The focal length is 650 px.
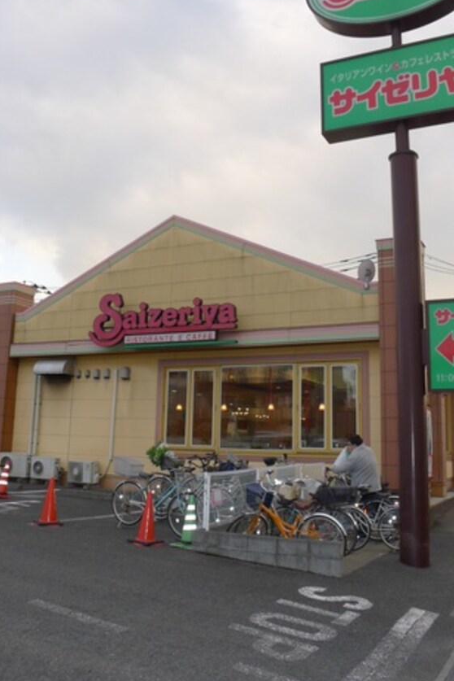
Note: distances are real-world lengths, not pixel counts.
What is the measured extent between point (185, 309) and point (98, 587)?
10.4m

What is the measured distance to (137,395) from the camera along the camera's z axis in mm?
18452

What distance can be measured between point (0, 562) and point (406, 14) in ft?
32.9

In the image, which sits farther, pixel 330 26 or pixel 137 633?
pixel 330 26

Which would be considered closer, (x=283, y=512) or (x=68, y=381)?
(x=283, y=512)

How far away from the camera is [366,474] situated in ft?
36.3

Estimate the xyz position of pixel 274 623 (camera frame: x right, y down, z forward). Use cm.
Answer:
(46, 272, 648)

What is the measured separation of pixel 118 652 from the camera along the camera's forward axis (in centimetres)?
539

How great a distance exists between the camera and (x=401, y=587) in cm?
812

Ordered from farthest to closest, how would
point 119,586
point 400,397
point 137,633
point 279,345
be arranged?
point 279,345, point 400,397, point 119,586, point 137,633

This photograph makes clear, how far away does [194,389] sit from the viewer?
1779 centimetres

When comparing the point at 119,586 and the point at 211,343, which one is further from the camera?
the point at 211,343

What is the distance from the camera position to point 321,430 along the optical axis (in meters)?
15.8

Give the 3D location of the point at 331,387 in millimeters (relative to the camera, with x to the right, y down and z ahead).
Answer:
(2521, 1127, 15858)

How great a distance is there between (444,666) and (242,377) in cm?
1190

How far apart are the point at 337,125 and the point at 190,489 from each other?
6670mm

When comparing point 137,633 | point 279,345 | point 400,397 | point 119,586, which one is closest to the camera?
point 137,633

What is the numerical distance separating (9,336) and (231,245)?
8.07 metres

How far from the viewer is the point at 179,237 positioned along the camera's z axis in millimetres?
18117

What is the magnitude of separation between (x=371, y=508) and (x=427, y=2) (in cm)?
827

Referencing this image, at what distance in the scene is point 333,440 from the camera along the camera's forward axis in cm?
1560

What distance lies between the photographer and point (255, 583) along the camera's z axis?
8.03 metres

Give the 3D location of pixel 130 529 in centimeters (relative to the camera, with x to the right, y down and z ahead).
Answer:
(-170, 331, 1170)
